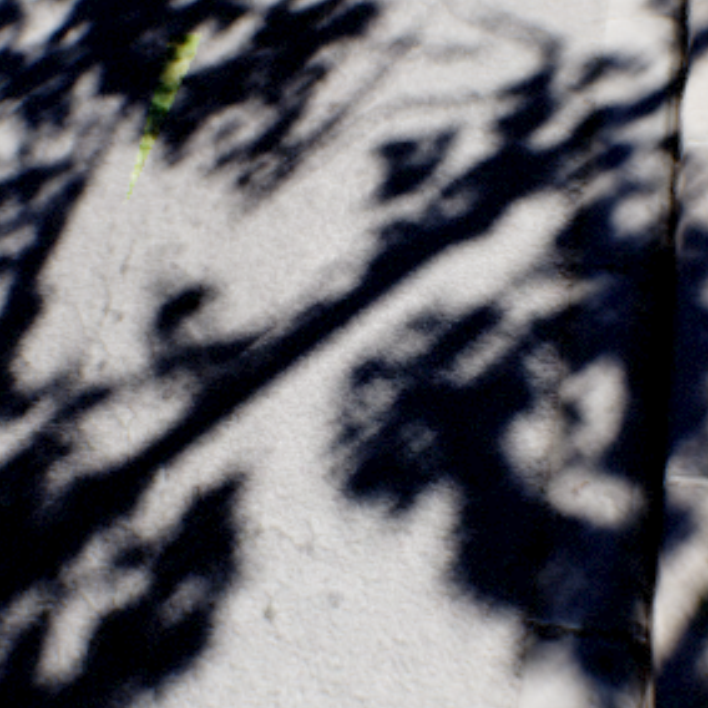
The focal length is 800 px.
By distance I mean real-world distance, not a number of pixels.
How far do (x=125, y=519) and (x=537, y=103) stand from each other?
2.39 meters

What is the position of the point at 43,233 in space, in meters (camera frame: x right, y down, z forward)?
(-1.43, -0.55, 3.74)

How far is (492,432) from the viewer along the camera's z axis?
2.72 metres

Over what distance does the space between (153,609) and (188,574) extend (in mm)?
159

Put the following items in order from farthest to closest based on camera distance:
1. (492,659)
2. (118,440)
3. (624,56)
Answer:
(624,56), (118,440), (492,659)

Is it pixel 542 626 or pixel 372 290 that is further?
pixel 372 290

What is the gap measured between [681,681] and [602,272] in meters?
1.45

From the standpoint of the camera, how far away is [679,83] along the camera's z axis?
10.9 feet

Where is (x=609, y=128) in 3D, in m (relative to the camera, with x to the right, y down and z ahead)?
(1.05, -0.92, 3.28)

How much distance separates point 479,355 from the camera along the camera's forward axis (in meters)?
2.89

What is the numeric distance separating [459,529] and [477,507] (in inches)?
3.7

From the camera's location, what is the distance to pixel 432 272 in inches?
123

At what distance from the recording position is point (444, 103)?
3566 millimetres

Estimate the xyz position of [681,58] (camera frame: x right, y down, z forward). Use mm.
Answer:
(1391, -1244, 3380)

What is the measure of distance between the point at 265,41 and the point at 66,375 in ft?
6.50

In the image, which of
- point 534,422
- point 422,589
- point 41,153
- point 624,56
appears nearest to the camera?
point 422,589

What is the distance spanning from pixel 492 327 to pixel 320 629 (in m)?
1.22

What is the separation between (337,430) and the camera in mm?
2866

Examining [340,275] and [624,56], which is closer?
[340,275]

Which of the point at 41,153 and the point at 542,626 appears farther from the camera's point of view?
the point at 41,153

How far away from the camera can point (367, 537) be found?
264 centimetres

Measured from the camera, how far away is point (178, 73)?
161 inches

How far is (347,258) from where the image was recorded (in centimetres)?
325
